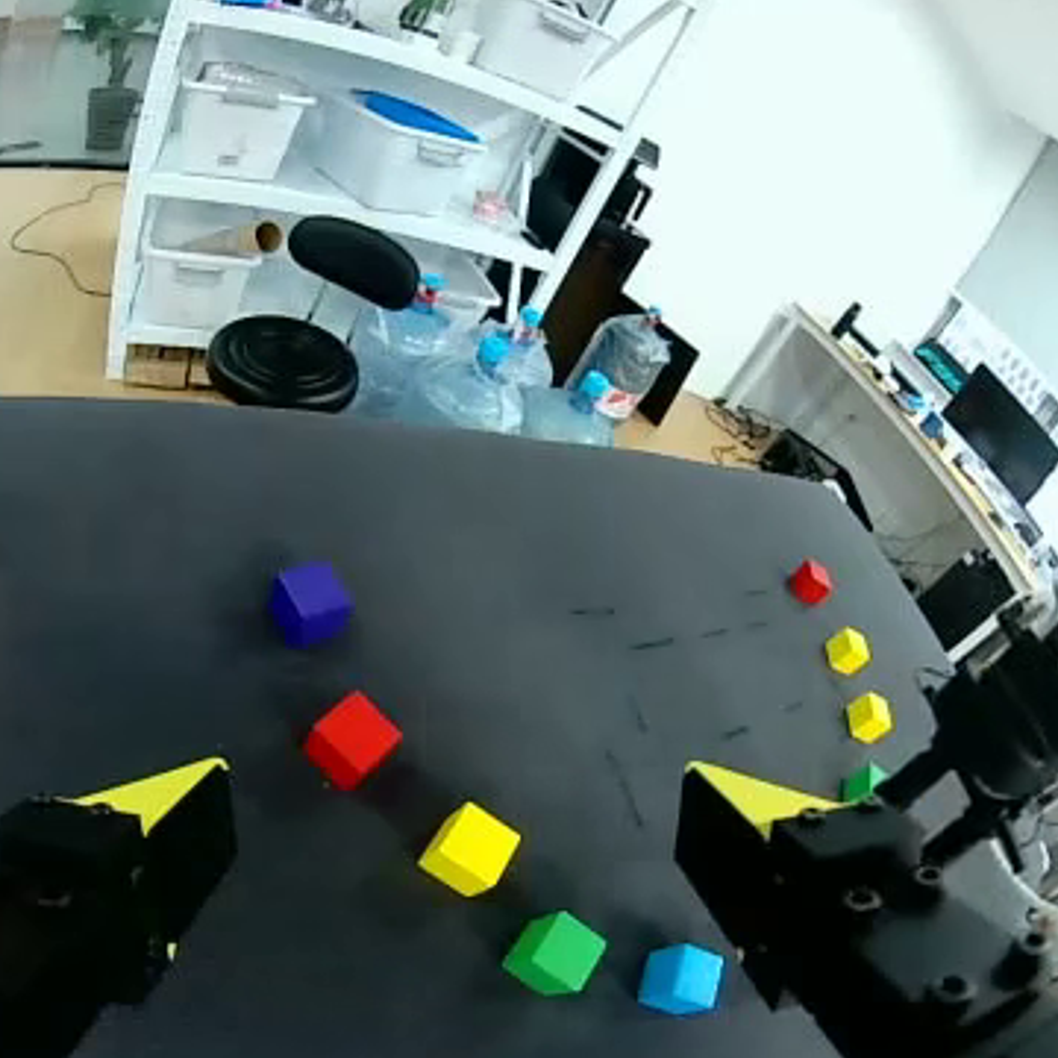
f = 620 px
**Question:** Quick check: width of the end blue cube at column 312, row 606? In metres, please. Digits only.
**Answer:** 0.039

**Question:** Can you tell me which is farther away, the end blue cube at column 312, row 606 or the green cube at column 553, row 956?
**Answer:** end blue cube

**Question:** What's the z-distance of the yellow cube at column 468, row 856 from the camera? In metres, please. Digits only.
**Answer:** 0.244

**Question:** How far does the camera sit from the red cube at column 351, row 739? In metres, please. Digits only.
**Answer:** 0.261

